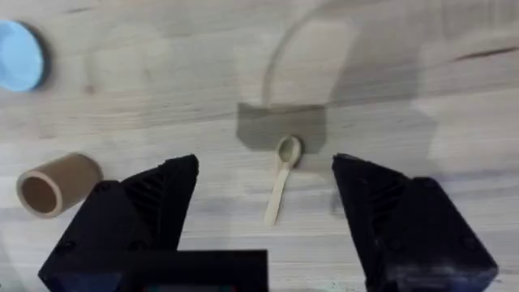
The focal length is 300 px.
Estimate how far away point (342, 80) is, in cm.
28.9
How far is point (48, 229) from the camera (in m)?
0.42
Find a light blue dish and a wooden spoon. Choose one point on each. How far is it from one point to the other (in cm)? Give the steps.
Light blue dish: pixel (16, 55), depth ~ 34.3 cm
Wooden spoon: pixel (282, 178), depth ~ 32.6 cm
Offset across the image ~ 33.7 cm
Depth offset = 34.3 - 32.6 = 1.7 cm
Straight-line distance = sqrt(offset across the image**2 + depth offset**2) = sqrt(33.7**2 + 1.7**2) = 33.7 cm
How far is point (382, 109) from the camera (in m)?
0.29
